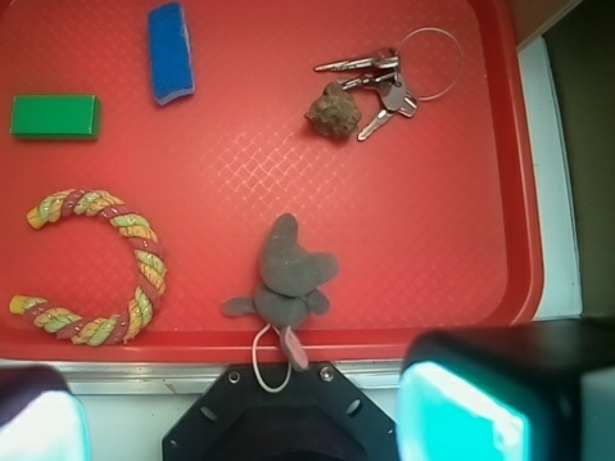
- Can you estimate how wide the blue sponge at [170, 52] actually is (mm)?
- 29 millimetres
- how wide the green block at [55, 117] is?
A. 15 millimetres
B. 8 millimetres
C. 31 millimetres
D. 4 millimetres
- C.
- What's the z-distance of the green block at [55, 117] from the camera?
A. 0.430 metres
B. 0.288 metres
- B.
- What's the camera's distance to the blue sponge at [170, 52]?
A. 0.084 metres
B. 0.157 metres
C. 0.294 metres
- C.
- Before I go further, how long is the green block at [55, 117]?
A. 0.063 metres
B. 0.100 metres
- A.
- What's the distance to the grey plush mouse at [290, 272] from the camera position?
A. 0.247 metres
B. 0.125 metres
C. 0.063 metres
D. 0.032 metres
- A.
